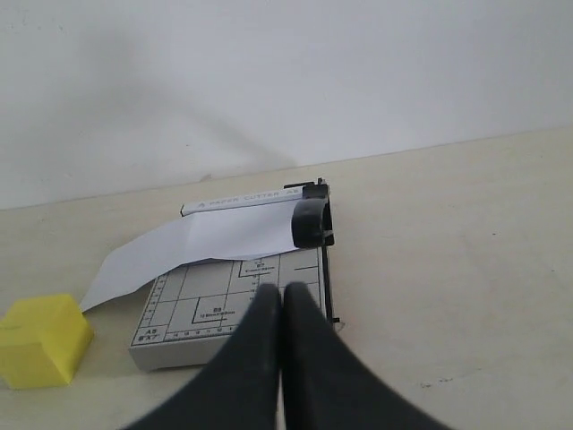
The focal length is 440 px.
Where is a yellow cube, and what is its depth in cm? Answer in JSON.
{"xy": [47, 335], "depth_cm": 40.9}
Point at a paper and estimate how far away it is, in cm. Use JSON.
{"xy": [252, 232], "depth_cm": 51.1}
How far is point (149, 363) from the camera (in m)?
0.411
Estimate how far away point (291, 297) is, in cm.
10.6
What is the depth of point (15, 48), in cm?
63.5
